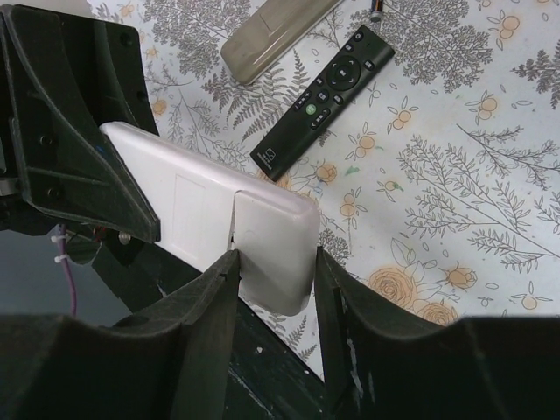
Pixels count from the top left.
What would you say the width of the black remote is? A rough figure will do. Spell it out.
Four centimetres

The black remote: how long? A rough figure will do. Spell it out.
Fifteen centimetres

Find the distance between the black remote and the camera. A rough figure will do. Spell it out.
Twenty-eight centimetres

